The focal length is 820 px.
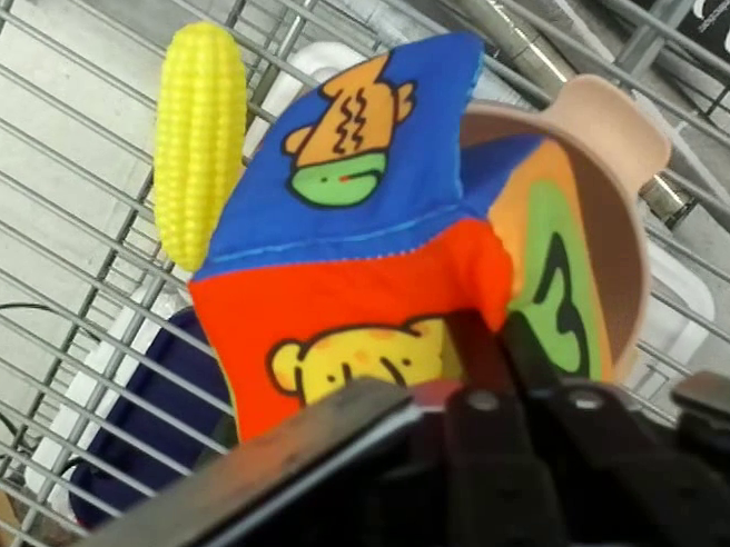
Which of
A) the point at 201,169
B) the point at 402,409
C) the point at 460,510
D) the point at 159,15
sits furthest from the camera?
the point at 159,15

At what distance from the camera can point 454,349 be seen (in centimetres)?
15.4

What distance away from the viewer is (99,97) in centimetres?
103.5

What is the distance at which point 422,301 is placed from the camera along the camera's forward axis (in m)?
0.17

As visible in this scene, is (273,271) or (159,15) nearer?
(273,271)

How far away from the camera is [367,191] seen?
0.601 feet

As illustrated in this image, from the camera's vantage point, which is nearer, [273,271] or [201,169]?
[273,271]

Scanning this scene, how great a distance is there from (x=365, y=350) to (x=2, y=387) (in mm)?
1158

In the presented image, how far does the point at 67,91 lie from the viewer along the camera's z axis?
1037 mm

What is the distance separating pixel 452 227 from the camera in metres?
0.16

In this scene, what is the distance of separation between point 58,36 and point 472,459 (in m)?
1.04

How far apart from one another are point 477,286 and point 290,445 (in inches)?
2.62

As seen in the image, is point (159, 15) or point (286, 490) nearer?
point (286, 490)

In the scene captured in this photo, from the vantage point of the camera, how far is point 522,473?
0.10 m

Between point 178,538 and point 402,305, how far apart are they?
0.09 meters

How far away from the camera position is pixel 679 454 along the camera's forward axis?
0.345ft

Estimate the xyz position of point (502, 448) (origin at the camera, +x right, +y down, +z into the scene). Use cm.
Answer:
(1.8, 2.3, 10.7)

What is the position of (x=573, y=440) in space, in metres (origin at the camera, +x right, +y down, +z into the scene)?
(0.030, 0.024, 0.117)

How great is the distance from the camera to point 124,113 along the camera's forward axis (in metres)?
1.04

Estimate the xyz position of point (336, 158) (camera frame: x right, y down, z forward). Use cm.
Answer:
(-0.7, -2.8, 19.8)

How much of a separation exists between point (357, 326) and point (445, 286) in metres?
0.02

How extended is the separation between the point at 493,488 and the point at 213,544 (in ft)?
0.11

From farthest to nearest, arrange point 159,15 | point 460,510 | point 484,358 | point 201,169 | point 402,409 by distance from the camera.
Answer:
point 159,15, point 201,169, point 484,358, point 402,409, point 460,510
